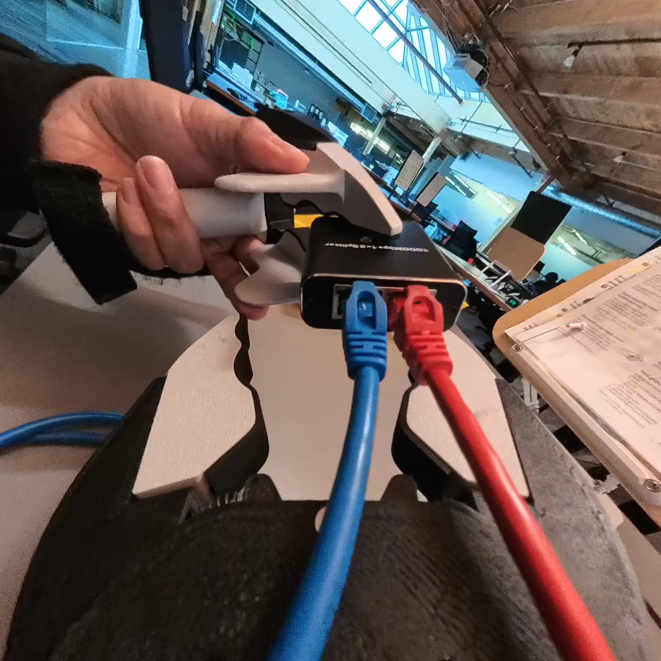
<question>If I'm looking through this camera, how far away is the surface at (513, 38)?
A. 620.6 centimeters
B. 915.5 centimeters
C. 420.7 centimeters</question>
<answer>C.</answer>
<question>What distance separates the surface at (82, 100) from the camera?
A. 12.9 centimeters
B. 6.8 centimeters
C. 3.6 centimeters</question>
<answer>A.</answer>
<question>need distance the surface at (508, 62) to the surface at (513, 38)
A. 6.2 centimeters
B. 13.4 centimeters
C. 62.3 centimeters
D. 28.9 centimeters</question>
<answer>D.</answer>
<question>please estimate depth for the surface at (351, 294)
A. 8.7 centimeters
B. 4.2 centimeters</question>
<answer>A.</answer>
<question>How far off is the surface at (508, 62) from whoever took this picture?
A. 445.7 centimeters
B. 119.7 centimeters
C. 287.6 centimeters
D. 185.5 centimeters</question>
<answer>A.</answer>
